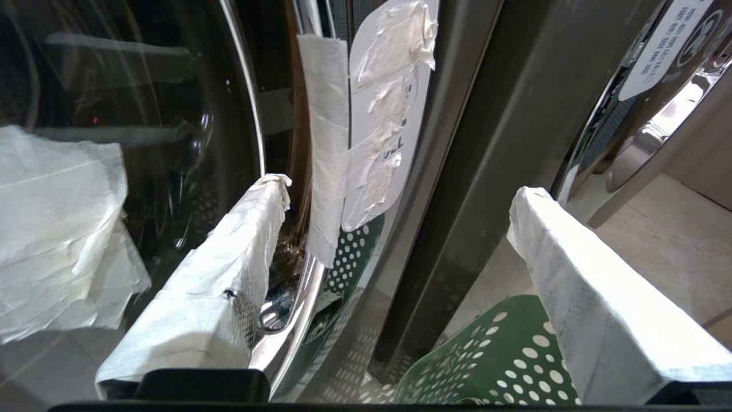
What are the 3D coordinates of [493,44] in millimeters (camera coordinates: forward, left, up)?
(209, -73, 93)

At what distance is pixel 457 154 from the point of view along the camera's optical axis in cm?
26.1

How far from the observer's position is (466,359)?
477mm

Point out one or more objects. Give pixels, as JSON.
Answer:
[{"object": "taped label", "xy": [383, 115]}]

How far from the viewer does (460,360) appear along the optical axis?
468 millimetres

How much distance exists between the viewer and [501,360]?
1.523ft

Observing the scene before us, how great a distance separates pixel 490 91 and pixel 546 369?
35.7 centimetres

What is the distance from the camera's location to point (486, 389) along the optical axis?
501 mm

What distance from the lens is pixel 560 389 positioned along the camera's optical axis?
1.390 feet

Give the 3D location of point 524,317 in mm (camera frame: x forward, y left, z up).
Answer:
(435, -189, -129)

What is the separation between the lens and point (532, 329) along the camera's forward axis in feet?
1.414

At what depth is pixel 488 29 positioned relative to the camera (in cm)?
20.3
